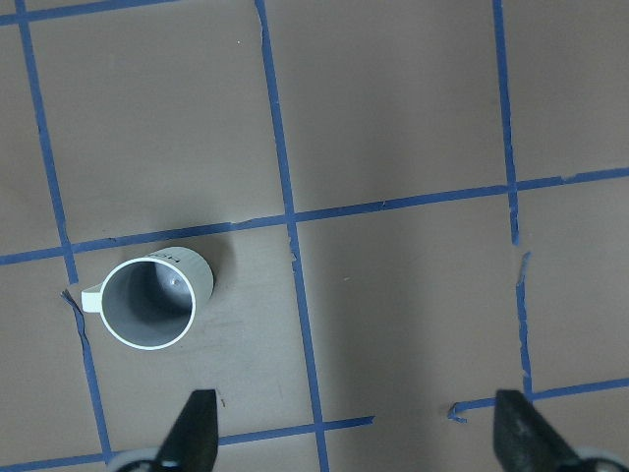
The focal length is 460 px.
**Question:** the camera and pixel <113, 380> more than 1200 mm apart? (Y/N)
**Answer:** N

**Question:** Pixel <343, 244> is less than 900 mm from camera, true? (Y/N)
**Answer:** Y

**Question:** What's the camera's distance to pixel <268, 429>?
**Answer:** 514 mm from the camera.

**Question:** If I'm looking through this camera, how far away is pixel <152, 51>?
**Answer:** 465 mm, roughly.

